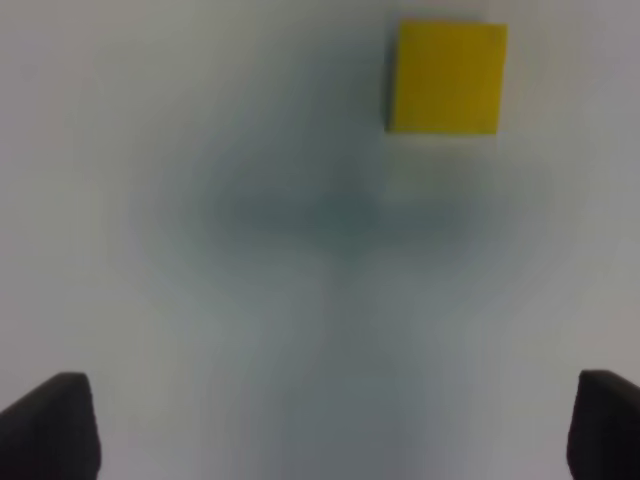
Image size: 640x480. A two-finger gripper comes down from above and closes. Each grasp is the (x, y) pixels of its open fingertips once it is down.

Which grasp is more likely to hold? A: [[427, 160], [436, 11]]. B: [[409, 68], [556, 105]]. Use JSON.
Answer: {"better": "A", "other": "finger_hits_object"}

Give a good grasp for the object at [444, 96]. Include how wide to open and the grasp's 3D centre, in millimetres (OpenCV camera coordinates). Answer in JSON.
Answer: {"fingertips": [[364, 86], [517, 88]], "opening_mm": 67, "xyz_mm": [51, -69, 268]}

